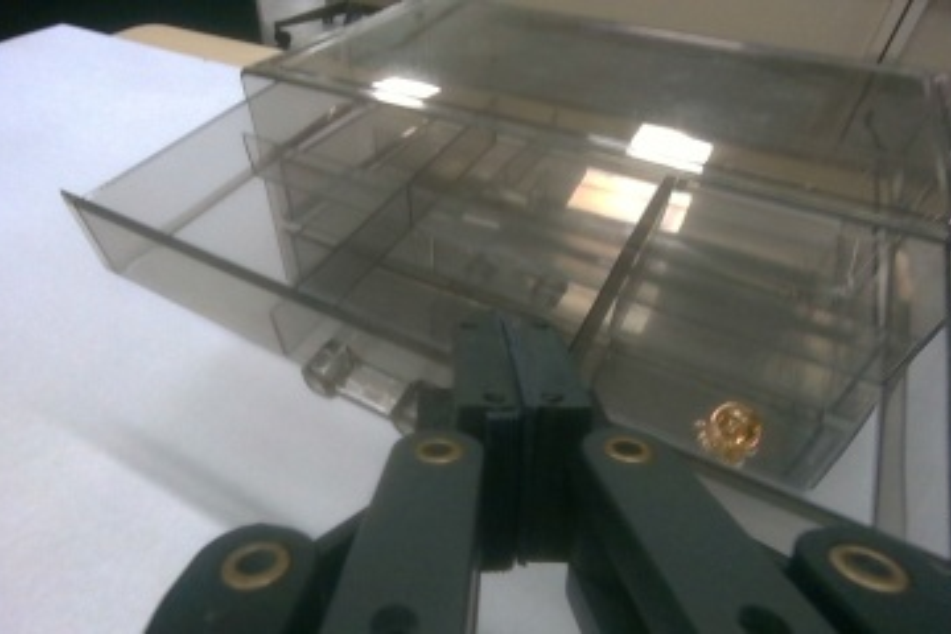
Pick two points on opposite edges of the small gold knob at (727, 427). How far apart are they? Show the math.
Physical size ≈ 1.2 cm
Edge pixels: (714, 411), (749, 455)
Size in the image = √((749 − 714)² + (455 − 411)²) = 56 px
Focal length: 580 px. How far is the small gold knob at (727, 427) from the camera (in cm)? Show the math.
Distance = focal length × physical size ÷ size in the image = 580 × 1.2 ÷ 56 = 12.4 cm
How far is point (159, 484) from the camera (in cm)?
20.6
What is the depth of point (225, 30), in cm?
131.4
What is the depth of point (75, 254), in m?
0.30
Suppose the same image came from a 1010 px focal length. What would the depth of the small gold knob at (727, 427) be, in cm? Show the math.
Distance = focal length × physical size ÷ size in the image = 1010 × 1.2 ÷ 56 = 21.6 cm
